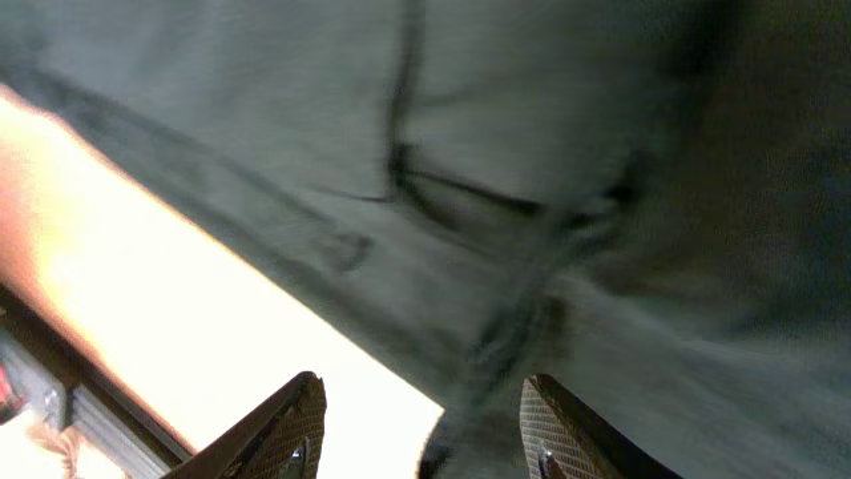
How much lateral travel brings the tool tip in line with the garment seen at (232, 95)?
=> Left: 8.1cm.
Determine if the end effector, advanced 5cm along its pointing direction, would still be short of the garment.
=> Yes.
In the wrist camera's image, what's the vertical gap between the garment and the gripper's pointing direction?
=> Up: 5.1cm.
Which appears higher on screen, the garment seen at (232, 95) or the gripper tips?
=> The garment seen at (232, 95).
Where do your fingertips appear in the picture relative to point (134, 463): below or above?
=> Above.
